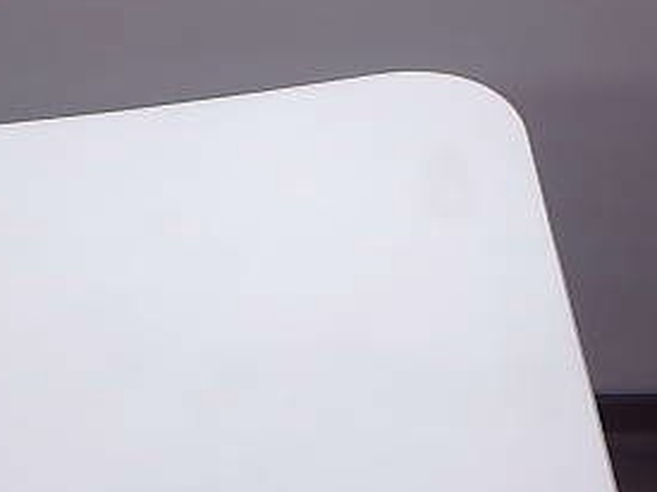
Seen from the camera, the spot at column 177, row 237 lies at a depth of 43 centimeters.
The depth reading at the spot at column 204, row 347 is 39 centimeters.
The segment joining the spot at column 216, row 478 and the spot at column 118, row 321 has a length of 8 centimeters.
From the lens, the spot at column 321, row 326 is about 39 centimeters away.
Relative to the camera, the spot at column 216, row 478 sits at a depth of 35 centimeters.
